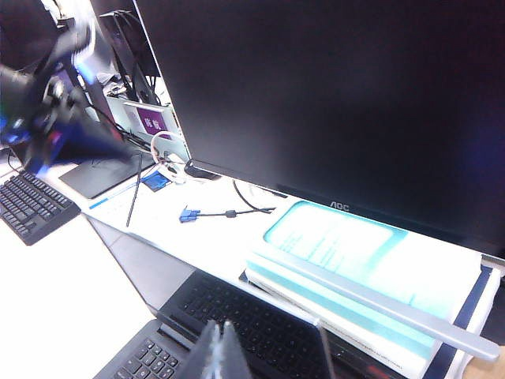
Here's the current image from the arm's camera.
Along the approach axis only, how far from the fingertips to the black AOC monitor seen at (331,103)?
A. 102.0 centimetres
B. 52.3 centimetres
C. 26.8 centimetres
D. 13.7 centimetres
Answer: C
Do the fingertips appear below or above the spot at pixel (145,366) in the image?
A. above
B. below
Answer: A
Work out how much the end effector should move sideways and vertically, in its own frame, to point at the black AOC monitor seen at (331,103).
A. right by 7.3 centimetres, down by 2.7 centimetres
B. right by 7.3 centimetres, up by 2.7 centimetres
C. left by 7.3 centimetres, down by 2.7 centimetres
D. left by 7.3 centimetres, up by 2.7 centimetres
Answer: A
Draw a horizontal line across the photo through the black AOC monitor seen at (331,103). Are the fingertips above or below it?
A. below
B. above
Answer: A
